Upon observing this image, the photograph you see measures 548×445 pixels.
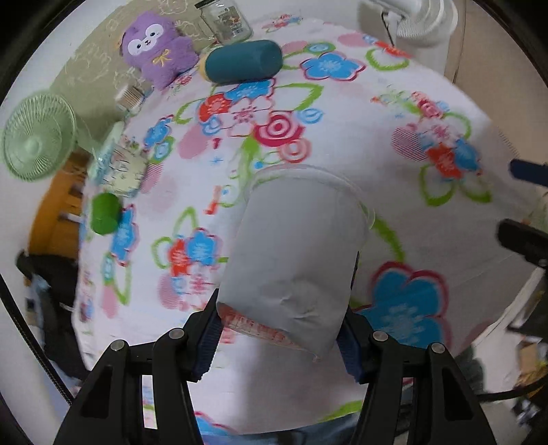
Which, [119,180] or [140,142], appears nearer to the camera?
[119,180]

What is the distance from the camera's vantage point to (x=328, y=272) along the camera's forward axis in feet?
0.25

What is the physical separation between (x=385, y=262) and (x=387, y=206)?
43 mm

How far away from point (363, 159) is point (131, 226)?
298 millimetres

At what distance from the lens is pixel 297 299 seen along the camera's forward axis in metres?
0.07

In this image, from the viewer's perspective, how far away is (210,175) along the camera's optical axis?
0.21 meters

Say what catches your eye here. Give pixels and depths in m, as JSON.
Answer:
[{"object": "flowered tablecloth", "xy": [343, 120], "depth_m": 0.171}]

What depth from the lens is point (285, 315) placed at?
2.63 inches

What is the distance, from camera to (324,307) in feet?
0.24

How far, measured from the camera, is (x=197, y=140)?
0.23 m

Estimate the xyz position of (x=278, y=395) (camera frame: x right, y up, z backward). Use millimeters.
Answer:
(2, -128, -137)

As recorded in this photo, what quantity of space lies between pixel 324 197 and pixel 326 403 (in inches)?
5.95

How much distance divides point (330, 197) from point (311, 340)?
57 millimetres

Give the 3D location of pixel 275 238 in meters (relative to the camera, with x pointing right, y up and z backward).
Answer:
(0.000, 0.000, -0.078)

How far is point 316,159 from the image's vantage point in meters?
0.17

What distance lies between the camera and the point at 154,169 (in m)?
0.26

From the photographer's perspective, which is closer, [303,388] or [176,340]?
[176,340]
